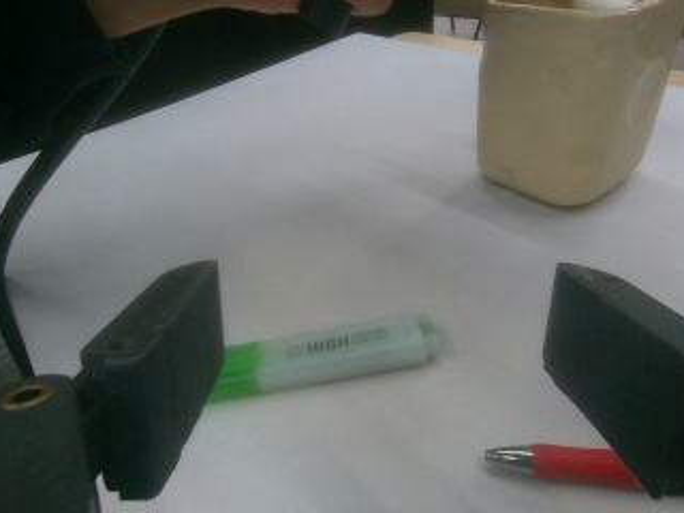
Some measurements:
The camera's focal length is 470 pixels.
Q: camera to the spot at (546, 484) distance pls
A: around 6.4 inches
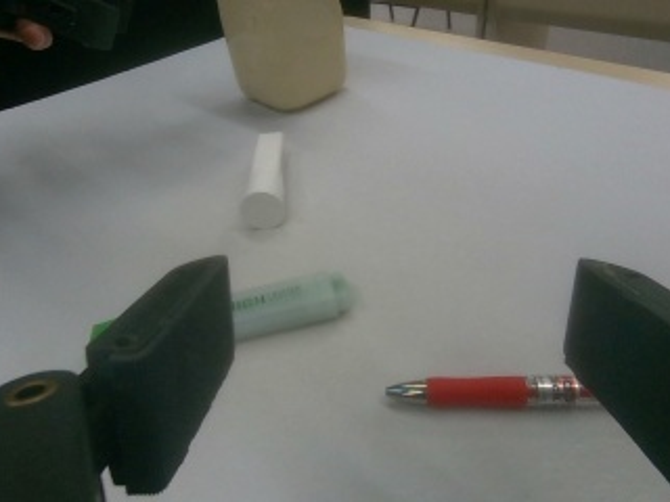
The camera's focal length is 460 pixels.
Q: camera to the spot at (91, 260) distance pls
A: around 10.9 inches
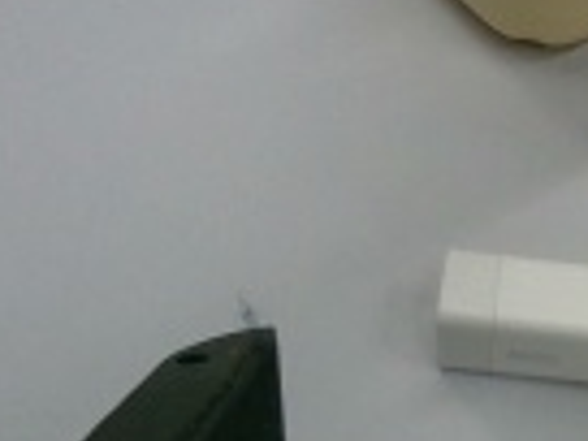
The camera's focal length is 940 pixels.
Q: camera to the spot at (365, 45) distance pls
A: around 10.6 inches
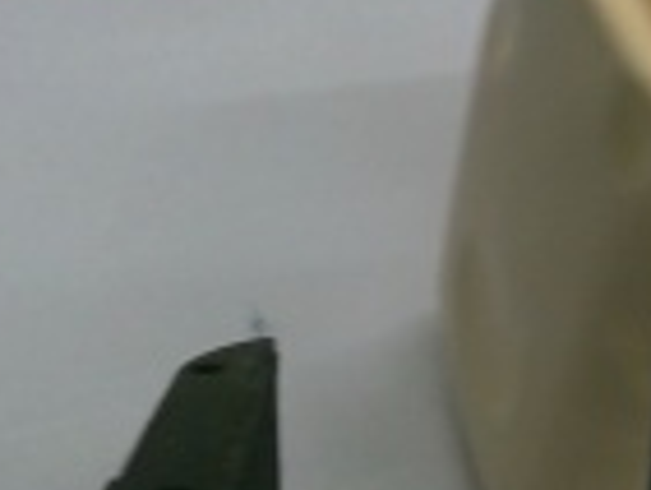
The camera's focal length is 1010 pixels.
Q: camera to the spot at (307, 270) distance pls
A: around 9.3 inches
